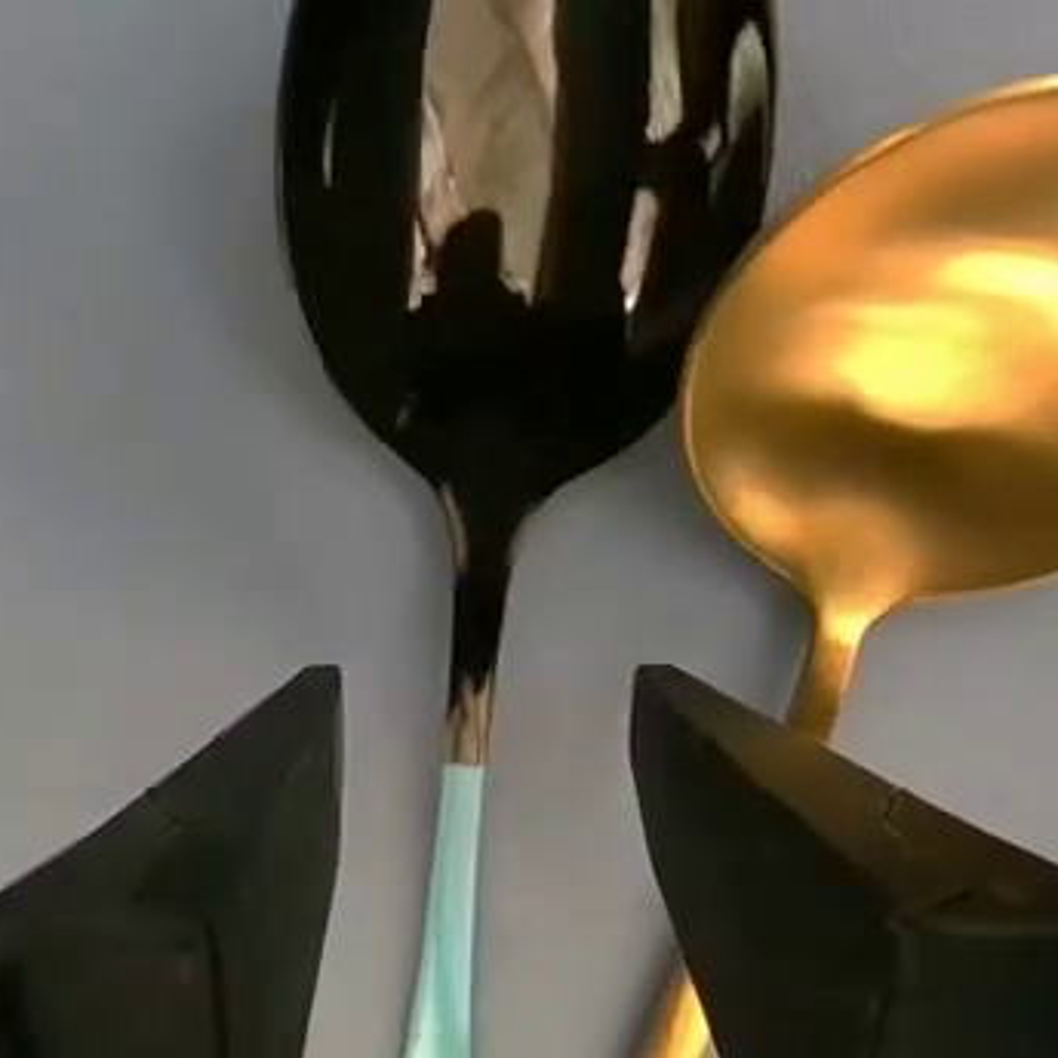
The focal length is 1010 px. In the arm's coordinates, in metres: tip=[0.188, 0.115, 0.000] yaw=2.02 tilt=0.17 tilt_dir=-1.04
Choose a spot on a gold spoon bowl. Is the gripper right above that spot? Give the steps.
Gold spoon bowl: pixel (1013, 324)
Spot straight below the gripper: (516, 687)
Error right in the picture ≈ 0.042 m
Error up in the picture ≈ 0.044 m
Picture right, in the arm's axes = (cos(yaw), sin(yaw)) = (cos(2.02), sin(2.02)) = (-0.434, 0.901)
Picture up, in the arm's axes = (-sin(yaw), cos(yaw)) = (-0.901, -0.434)
Move = error right · picture right + error up · picture up = 0.042 · (-0.434, 0.901) + 0.044 · (-0.901, -0.434) = (-0.058, 0.019) m
New position = tip + move = (0.188, 0.115) + (-0.058, 0.019) = (0.130, 0.134) m
Distance to move = √((-0.058)² + 0.019²) = 0.061 m
Lined up (within 0.02 m)? 0.061 ≥ 0.02, so no
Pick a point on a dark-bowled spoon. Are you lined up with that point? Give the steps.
Dark-bowled spoon: pixel (512, 213)
Spot straight below the gripper: (516, 687)
Error right in the picture ≈ -0.002 m
Error up in the picture ≈ 0.052 m
Picture right, in the arm's axes = (cos(yaw), sin(yaw)) = (cos(2.02), sin(2.02)) = (-0.434, 0.901)
Picture up, in the arm's axes = (-sin(yaw), cos(yaw)) = (-0.901, -0.434)
Move = error right · picture right + error up · picture up = -0.002 · (-0.434, 0.901) + 0.052 · (-0.901, -0.434) = (-0.046, -0.024) m
New position = tip + move = (0.188, 0.115) + (-0.046, -0.024) = (0.142, 0.091) m
Distance to move = √((-0.046)² + (-0.024)²) = 0.052 m
Lined up (within 0.02 m)? 0.052 ≥ 0.02, so no
